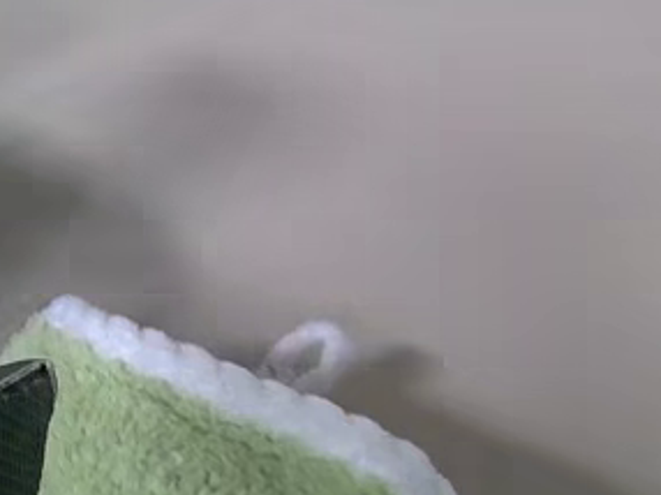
### For the surface at x=158, y=257 and the surface at x=491, y=364, whose distance to the camera is larger? Answer in a sentence.
Looking at the surface at x=158, y=257 and the surface at x=491, y=364, the one further back is the surface at x=158, y=257.

### Which is closer to where the photo was taken from, the surface at x=186, y=338 or the surface at x=153, y=412? Answer in a sentence.
Depth-wise, of the surface at x=186, y=338 and the surface at x=153, y=412, the nearer is the surface at x=153, y=412.

### depth of the surface at x=253, y=417
(in mm) Answer in a sentence.
The surface at x=253, y=417 has a depth from the camera of 183 mm.

